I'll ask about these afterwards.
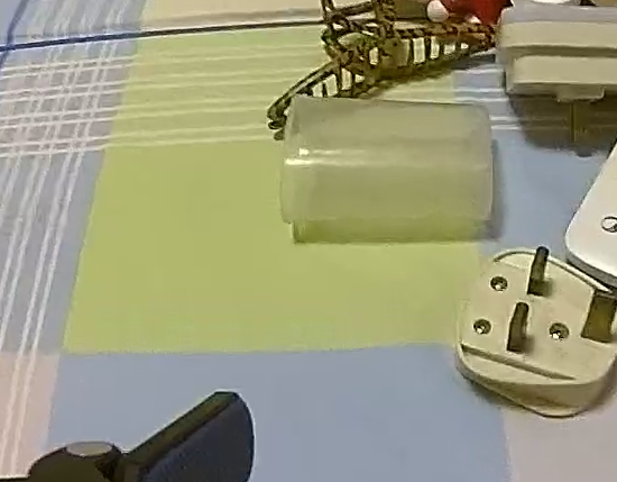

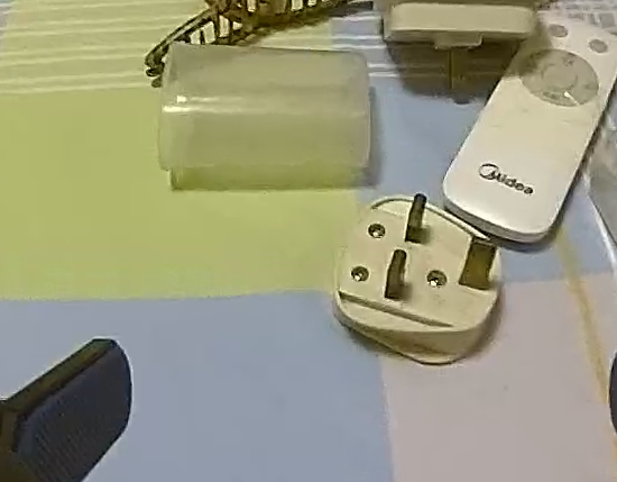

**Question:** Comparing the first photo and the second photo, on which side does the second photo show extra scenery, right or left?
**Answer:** Right.

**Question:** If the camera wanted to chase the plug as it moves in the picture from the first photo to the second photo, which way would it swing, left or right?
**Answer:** Left.

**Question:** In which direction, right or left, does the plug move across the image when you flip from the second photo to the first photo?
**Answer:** Right.

